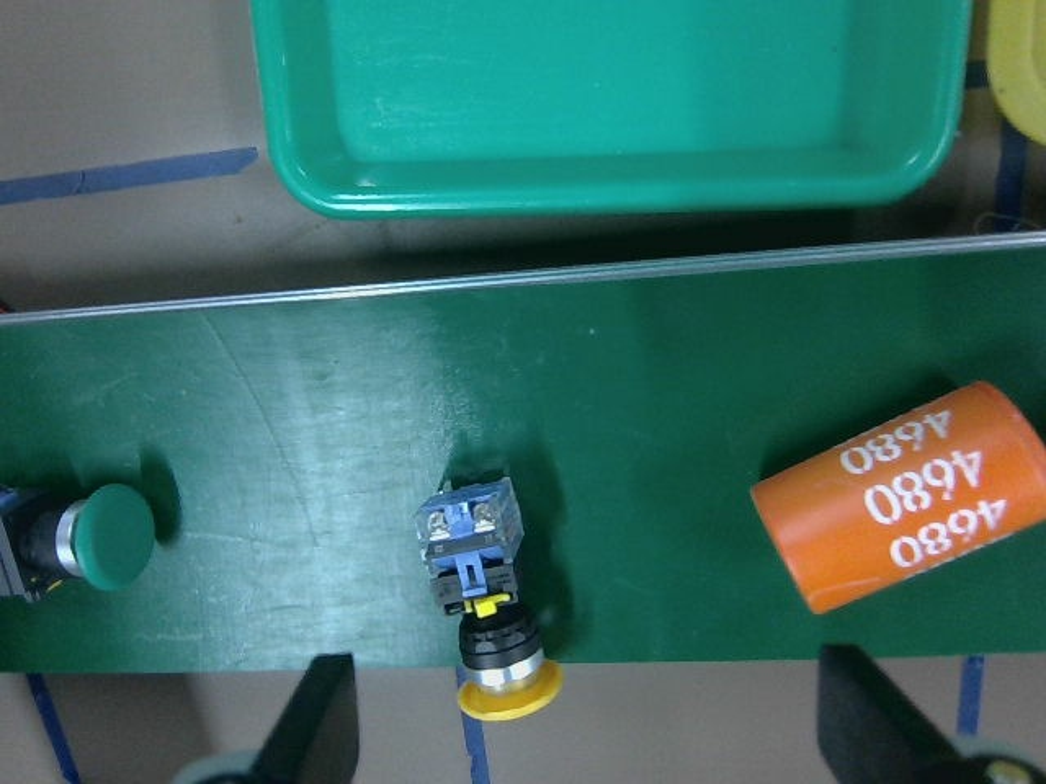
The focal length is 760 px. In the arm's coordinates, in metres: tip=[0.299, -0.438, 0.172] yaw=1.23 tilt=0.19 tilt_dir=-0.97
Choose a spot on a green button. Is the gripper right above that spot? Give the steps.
Green button: pixel (115, 531)
Going straight down, the gripper lands at: (597, 474)
Offset right in the image ≈ -0.175 m
Offset up in the image ≈ -0.018 m
Image right, in the arm's axes = (cos(yaw), sin(yaw)) = (cos(1.23), sin(1.23)) = (0.334, 0.942)
Image up, in the arm's axes = (-sin(yaw), cos(yaw)) = (-0.942, 0.334)
Move = offset right × image right + offset up × image up = -0.175 × (0.334, 0.942) + (-0.018) × (-0.942, 0.334) = (-0.041, -0.171) m
Target = tip + move = (0.299, -0.438) + (-0.041, -0.171) = (0.258, -0.609) m
Distance to move = √((-0.041)² + (-0.171)²) = 0.176 m
Lined up (within 0.02 m)? 0.176 ≥ 0.02, so no
